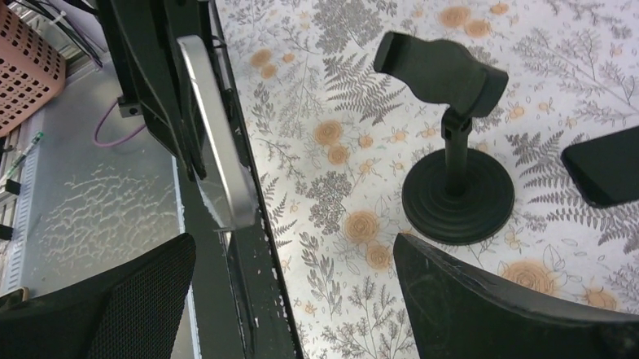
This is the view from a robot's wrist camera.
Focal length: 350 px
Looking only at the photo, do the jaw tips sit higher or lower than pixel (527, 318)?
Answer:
Higher.
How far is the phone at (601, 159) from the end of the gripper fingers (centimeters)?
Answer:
Approx. 36.2 cm.
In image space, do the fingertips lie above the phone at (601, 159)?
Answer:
No.
